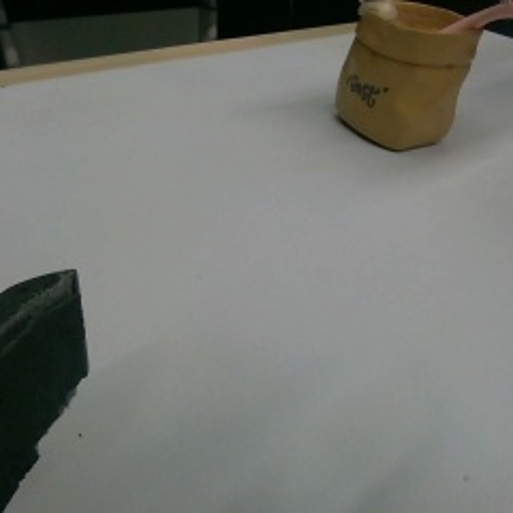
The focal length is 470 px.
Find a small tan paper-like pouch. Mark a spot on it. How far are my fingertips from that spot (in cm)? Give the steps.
Where the fingertips would meet: pixel (308, 287), depth ≈ 11.4 cm
Small tan paper-like pouch: pixel (407, 69), depth ≈ 28.0 cm
Ahead = object depth - fingertip depth = 28.0 - 11.4 = 16.6 cm
Right of the fingertips ≈ 7.4 cm
Down from the fingertips ≈ -12.1 cm
Straight-line distance = sqrt(ahead^2 + right^2 + down^2) = sqrt(16.6^2 + 7.4^2 + (-12.1)^2) = 21.8 cm
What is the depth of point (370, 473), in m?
0.14
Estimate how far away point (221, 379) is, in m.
0.17
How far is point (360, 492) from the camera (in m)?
0.14
